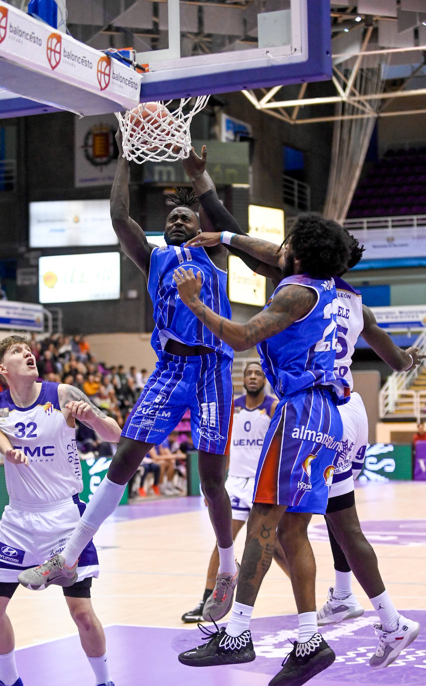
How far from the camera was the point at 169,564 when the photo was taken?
9383 millimetres

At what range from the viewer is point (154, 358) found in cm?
2362

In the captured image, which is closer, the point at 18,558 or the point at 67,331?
the point at 18,558

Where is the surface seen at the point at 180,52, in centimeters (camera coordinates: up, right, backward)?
(165, -18, -489)

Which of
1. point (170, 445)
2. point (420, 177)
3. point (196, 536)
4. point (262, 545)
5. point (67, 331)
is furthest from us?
point (420, 177)

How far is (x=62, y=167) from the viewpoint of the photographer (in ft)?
80.9

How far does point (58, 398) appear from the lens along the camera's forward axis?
15.8 ft

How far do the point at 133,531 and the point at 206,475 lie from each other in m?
7.79

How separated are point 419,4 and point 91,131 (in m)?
11.0

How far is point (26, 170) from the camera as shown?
25.0 m

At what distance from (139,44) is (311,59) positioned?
110 cm

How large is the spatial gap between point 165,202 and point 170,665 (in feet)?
63.3

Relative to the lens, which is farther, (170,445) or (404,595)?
(170,445)

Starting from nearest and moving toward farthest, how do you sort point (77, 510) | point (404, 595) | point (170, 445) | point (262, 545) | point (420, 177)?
point (262, 545)
point (77, 510)
point (404, 595)
point (170, 445)
point (420, 177)

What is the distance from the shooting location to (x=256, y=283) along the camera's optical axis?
25859mm

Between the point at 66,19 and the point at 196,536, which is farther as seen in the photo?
the point at 196,536

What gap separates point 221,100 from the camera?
81.7ft

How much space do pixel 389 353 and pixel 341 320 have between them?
0.51m

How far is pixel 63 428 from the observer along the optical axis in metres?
4.71

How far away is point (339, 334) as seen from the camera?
15.1 ft

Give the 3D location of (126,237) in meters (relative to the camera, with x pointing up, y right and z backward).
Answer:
(0.61, -0.51, -5.01)

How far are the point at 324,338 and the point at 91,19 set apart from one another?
239cm

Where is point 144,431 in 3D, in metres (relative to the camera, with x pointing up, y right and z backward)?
(-0.48, -0.37, -4.66)
